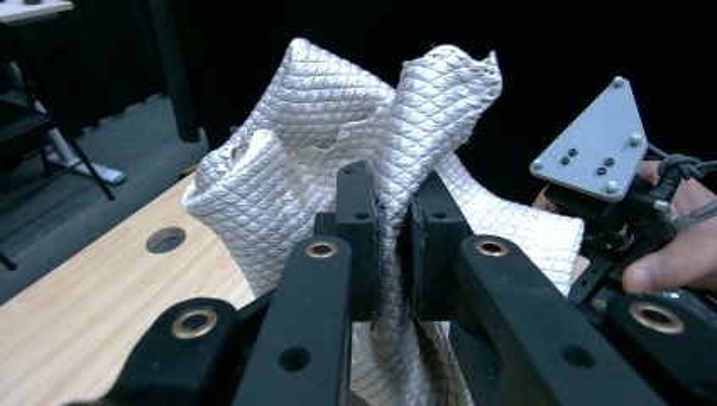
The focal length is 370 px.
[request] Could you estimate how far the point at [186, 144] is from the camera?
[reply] From the lens, the point at [186, 144] is about 1.87 m away.
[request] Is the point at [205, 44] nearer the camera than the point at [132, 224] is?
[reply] no
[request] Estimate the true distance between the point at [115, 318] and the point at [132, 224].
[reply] The actual distance between the point at [115, 318] and the point at [132, 224] is close to 0.16 m.
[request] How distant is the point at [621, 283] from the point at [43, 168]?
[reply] The 3D distance between the point at [43, 168] and the point at [621, 283] comes to 2.21 m.
